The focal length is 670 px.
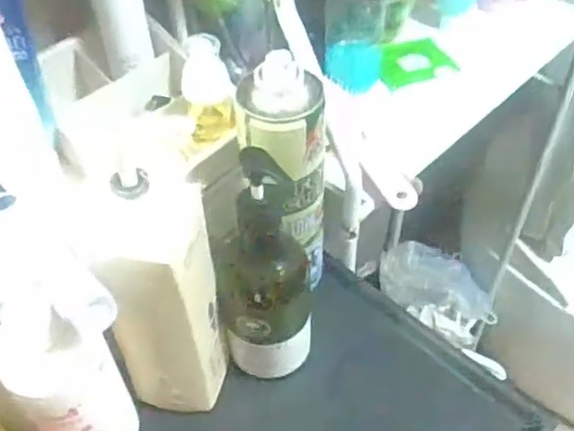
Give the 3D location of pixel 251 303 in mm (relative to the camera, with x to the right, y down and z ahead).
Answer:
(-27, 67, 507)

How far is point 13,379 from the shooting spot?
0.434 m

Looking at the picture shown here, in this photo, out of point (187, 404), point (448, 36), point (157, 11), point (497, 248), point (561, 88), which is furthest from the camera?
point (497, 248)

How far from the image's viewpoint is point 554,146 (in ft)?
3.250

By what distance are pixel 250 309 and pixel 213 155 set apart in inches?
4.92

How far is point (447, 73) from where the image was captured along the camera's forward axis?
73.5cm

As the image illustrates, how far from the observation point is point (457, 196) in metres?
1.315

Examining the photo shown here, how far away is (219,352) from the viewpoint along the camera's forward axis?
536 mm

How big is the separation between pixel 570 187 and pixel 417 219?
37.3 centimetres

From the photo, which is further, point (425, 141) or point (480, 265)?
point (480, 265)

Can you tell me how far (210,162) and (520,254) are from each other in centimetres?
83.6

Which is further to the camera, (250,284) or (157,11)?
(157,11)

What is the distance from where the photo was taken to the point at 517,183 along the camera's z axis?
3.610 ft

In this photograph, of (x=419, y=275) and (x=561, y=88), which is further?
(x=419, y=275)

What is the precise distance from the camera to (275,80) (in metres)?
0.450

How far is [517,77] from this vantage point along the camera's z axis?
0.752 meters

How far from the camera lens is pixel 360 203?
2.000ft

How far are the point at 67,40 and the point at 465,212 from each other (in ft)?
2.992

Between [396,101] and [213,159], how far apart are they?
10.24 inches

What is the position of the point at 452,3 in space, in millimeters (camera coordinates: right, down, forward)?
(196, -252, 790)

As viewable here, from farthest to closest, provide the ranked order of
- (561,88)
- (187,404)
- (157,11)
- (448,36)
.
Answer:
1. (561,88)
2. (448,36)
3. (157,11)
4. (187,404)

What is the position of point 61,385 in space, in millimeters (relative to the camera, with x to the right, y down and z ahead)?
(-148, 111, 437)

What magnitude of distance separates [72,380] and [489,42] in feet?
1.935
